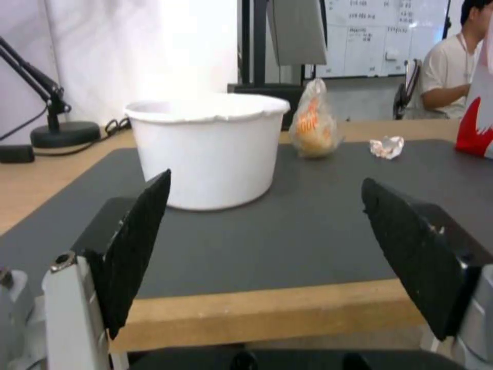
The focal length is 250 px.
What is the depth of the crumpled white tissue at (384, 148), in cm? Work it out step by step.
True span ≈ 5.8 cm
Opposite edges: (370, 148), (402, 148)
Span in pixels = 402 − 370 = 32 px
Depth = focal length × true span / span in pixels = 250 × 5.8 / 32 = 45.3 cm
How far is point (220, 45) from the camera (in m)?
0.760
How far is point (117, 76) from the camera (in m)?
0.760
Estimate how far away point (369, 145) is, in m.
0.553
